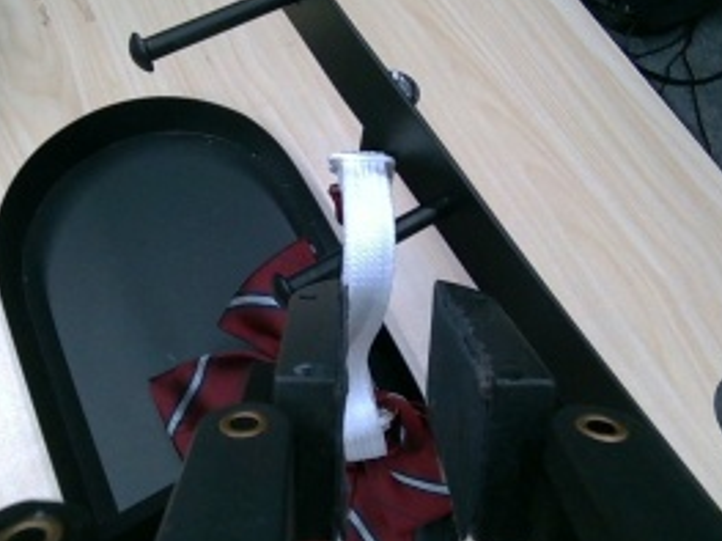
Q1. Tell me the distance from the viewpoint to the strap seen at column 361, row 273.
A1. About 10.4 centimeters from the camera.

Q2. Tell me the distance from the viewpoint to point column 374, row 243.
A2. About 10.5 centimeters from the camera.

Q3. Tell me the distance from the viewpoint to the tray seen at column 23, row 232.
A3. About 30.2 centimeters from the camera.

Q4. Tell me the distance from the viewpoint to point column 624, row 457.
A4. About 6.3 centimeters from the camera.

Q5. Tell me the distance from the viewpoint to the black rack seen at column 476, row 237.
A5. About 12.5 centimeters from the camera.

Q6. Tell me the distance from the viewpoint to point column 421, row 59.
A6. About 39.0 centimeters from the camera.

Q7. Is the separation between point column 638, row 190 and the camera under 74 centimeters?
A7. Yes

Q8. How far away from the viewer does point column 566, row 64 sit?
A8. 40.4 centimeters or so.

